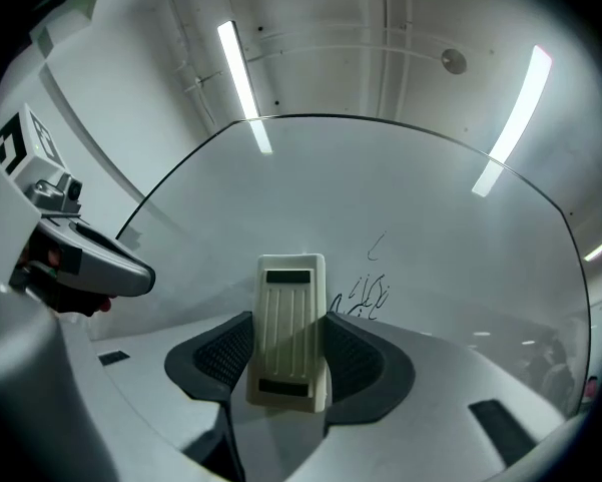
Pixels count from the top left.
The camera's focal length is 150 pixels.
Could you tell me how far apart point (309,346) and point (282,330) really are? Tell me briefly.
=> approx 0.023 m
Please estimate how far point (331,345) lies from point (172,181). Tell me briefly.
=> ~0.411 m
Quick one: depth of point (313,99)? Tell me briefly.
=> Depth: 1.610 m.
